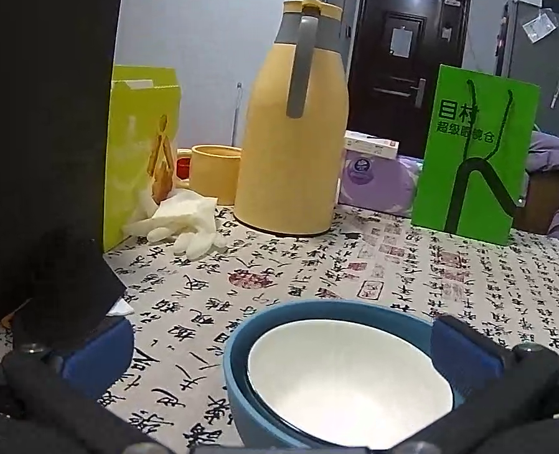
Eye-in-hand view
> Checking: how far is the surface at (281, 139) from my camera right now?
I'd estimate 581mm.
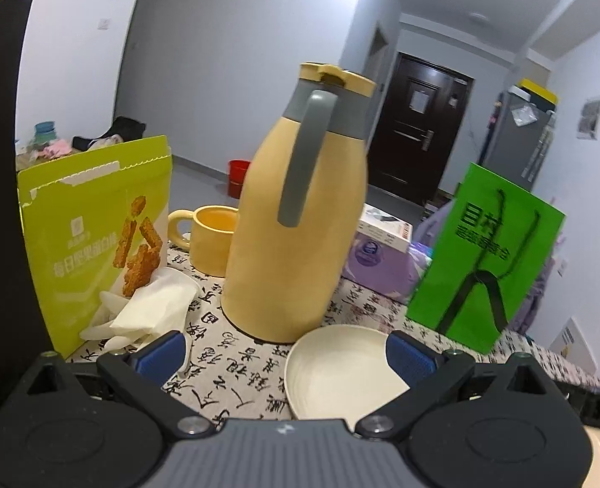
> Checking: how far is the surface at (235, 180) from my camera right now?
I'd estimate 2776mm.
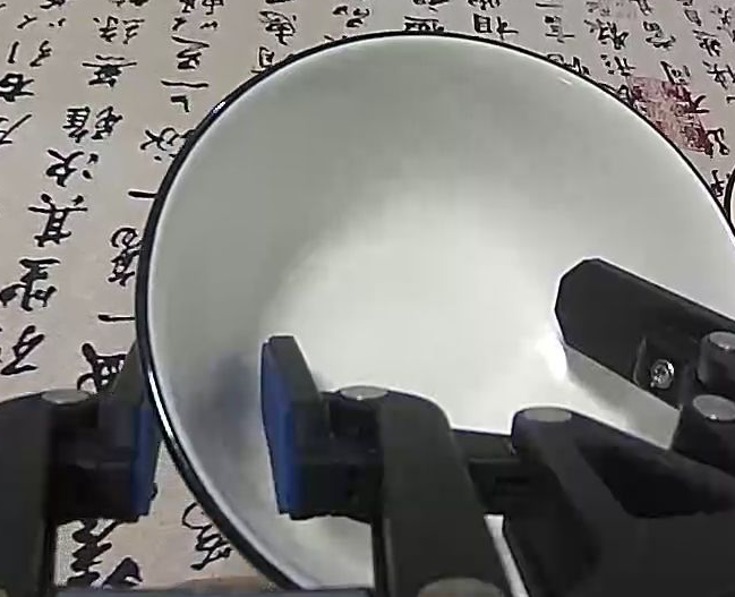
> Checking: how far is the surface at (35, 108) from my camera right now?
I'd estimate 303mm.
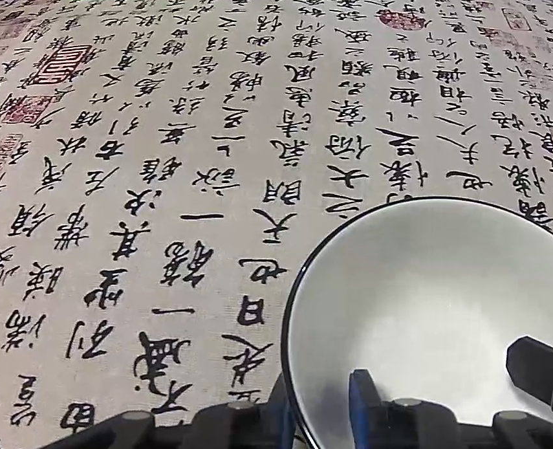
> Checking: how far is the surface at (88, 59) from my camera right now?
I'd estimate 341mm.
